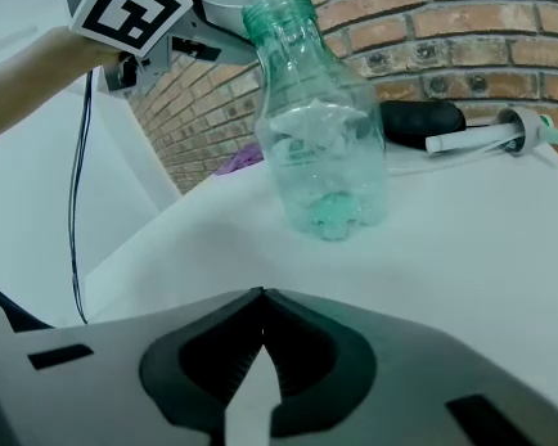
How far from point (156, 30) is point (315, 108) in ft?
0.453

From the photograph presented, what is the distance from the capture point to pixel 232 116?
550 millimetres

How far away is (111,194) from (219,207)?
1.178m

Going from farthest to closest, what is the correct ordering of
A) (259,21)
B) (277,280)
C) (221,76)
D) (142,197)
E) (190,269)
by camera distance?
(142,197), (221,76), (190,269), (277,280), (259,21)

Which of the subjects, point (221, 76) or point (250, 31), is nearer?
point (250, 31)

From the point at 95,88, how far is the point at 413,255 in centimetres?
154.7

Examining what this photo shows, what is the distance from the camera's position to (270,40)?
0.368ft

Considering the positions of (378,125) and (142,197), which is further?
(142,197)

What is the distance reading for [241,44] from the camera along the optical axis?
5.60 inches

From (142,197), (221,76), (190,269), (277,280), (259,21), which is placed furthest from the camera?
(142,197)

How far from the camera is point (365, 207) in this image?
18.6 centimetres

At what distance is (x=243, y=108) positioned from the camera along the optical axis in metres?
0.507

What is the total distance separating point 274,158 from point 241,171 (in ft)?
1.136

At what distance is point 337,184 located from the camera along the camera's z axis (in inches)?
6.65

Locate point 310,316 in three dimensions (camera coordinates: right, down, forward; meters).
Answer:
(0.013, 0.040, 0.080)

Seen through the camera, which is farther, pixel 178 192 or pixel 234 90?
pixel 178 192

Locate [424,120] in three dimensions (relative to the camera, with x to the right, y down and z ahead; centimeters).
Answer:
(21.3, -13.9, 22.0)

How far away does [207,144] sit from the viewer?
0.718 m

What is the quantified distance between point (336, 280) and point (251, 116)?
1.700ft

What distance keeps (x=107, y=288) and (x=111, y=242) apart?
114.0 cm

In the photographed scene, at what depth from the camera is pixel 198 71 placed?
1.587 feet

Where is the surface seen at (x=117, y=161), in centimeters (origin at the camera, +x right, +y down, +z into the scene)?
(-103.3, -36.8, 96.3)

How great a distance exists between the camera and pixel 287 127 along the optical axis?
14.2 centimetres
